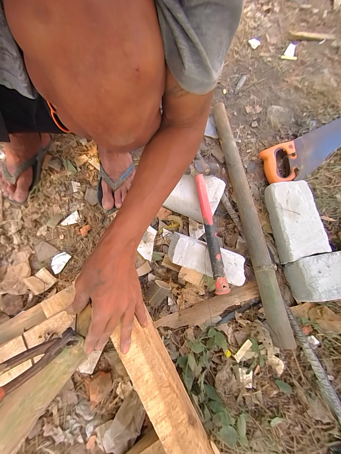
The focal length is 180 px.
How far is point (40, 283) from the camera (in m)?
0.474
